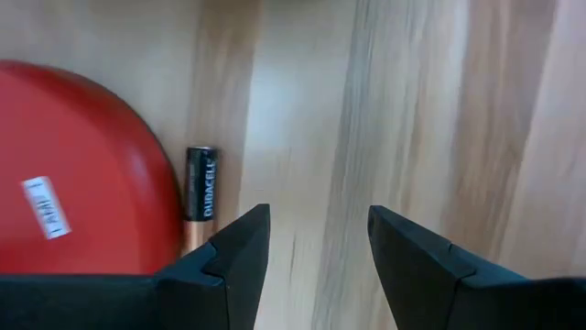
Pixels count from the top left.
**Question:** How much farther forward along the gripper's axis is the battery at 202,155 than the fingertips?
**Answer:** Approximately 0.042 m

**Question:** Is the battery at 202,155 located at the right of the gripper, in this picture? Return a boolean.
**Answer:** False

